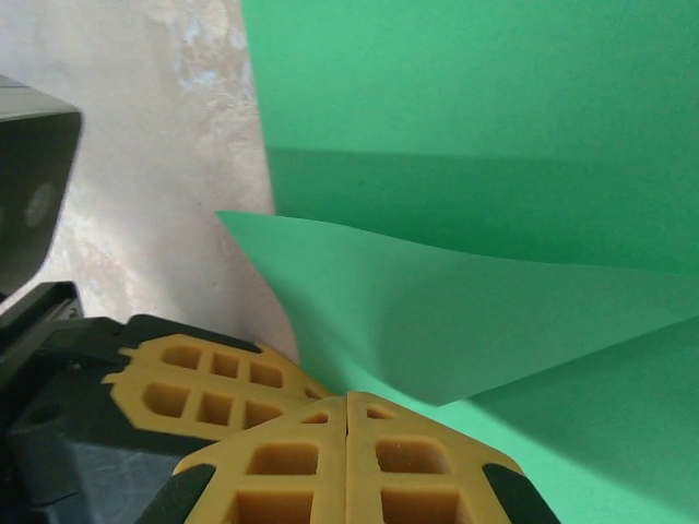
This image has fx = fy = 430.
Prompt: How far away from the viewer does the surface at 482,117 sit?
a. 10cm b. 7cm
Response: b

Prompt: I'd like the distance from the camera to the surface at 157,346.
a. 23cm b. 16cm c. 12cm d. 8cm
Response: c

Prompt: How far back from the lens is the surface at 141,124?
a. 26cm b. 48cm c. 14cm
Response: c

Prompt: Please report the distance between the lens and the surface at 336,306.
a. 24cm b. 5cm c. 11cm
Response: c

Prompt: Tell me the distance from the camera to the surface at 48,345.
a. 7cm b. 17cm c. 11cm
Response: c

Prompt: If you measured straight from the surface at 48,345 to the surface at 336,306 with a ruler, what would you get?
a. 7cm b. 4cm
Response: a

